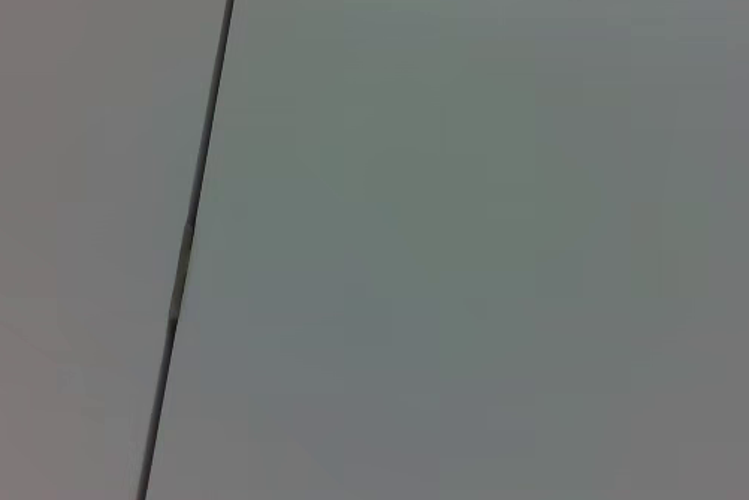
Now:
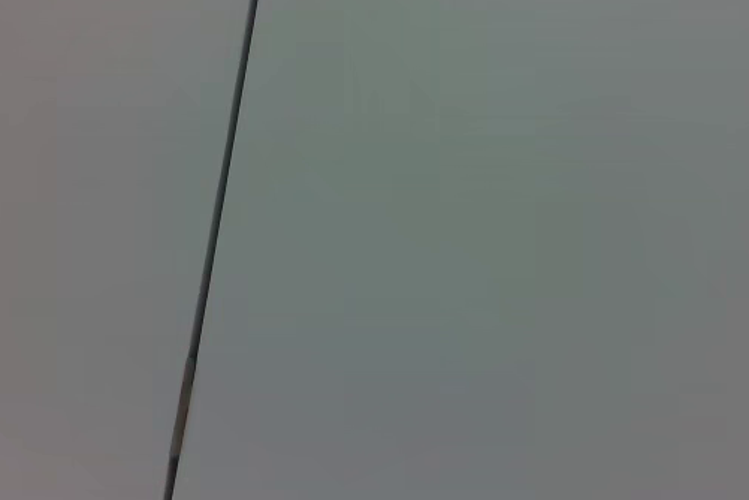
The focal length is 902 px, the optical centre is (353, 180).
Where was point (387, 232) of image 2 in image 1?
[388, 104]
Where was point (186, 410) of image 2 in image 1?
[185, 276]
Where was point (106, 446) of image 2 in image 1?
[107, 309]
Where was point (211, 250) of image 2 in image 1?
[210, 119]
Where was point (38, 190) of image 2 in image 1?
[34, 56]
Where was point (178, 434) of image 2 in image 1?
[177, 298]
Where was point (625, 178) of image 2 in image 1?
[632, 51]
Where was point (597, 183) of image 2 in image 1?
[603, 55]
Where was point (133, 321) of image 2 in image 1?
[132, 188]
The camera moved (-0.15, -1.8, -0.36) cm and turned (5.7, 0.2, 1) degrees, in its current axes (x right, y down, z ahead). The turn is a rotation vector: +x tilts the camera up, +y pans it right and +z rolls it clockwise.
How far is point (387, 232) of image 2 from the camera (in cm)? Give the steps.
In image 1: (388, 104)
Lens distortion: small
Without the rotation = (388, 104) rotated by (-5.7, -0.2, -1) degrees = (384, 193)
Parallax in y = 193 - 232 = -39 px
Pixels from centre = 193 - 180 = 13 px
Depth = (focal length · move down - pixels from centre · move ahead) / parallax = (902 · (-1.8) - 13 · (-0.36)) / (-39) = (-1623.6 - (-4.68)) / (-39) = -1618.92 / (-39) = 41.5 cm
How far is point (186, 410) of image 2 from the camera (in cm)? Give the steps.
In image 1: (185, 276)
Lens distortion: small
Without the rotation = (185, 276) rotated by (-5.7, -0.2, -1) degrees = (182, 371)
Parallax in y = 371 - 410 = -39 px
Pixels from centre = 371 - 180 = 191 px
Depth = (focal length · move down - pixels from centre · move ahead) / parallax = (902 · (-1.8) - 191 · (-0.36)) / (-39) = (-1623.6 - (-68.76)) / (-39) = -1554.84 / (-39) = 39.9 cm
